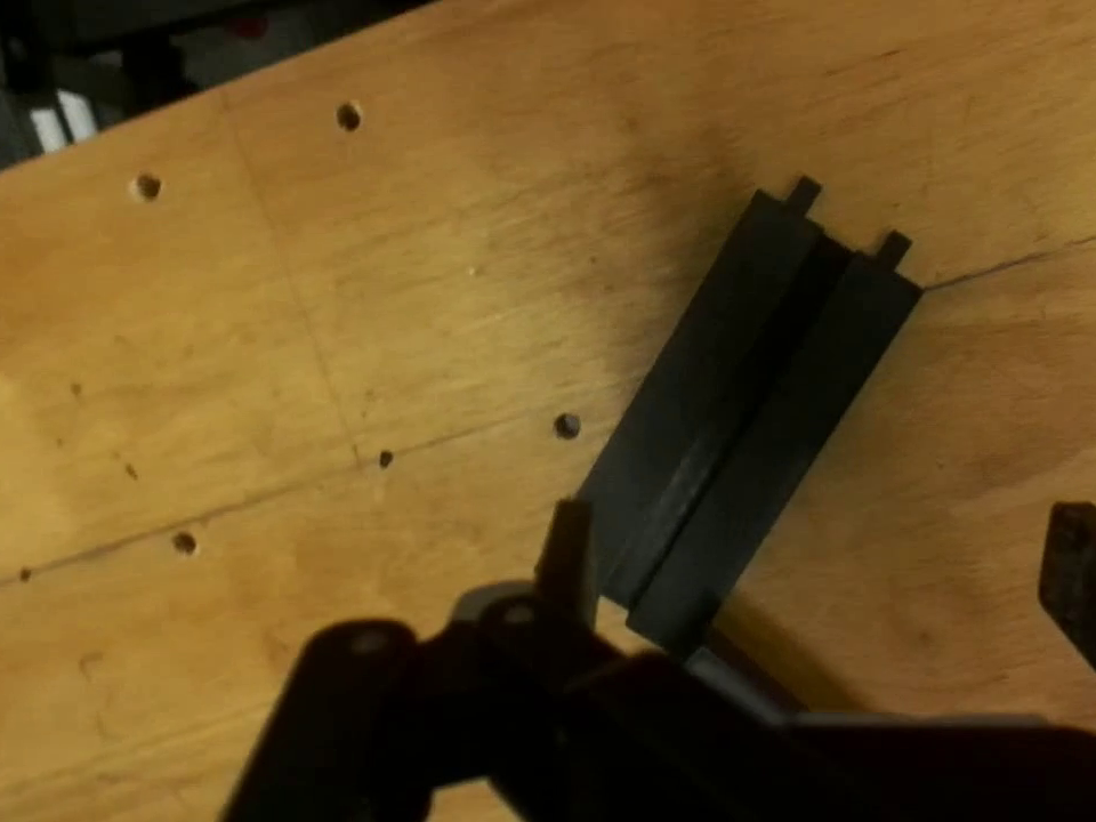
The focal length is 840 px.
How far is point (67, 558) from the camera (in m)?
0.330
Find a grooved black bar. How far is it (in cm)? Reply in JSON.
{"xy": [868, 306], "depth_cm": 27.2}
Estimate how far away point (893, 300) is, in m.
0.271
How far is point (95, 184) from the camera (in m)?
0.307
